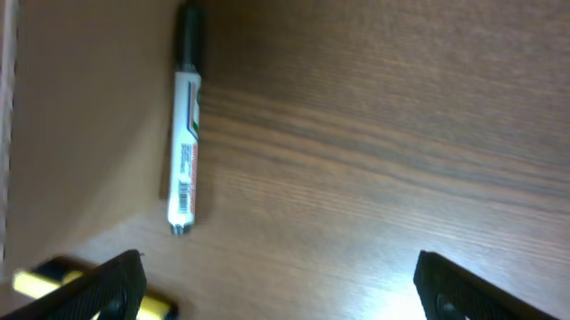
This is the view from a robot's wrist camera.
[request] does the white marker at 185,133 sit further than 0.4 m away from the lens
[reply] no
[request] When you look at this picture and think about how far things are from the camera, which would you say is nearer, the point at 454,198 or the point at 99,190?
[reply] The point at 99,190 is nearer the lens.
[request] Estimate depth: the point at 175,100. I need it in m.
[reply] The depth is 0.177 m.
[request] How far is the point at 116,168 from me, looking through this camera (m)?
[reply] It's about 0.148 m away.
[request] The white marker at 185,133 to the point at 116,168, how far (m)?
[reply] My estimate is 0.044 m.
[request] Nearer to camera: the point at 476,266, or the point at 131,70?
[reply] That's the point at 131,70.
